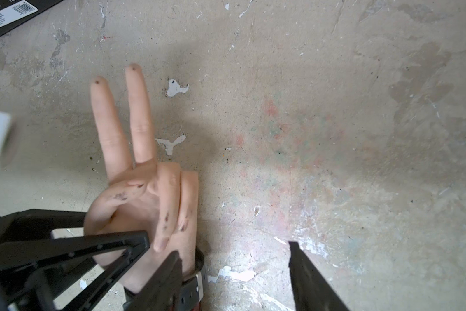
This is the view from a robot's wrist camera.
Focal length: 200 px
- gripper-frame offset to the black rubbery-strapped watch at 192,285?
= 0.041 m left, 0.100 m down and 0.048 m forward
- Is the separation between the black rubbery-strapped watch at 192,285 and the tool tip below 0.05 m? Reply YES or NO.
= NO
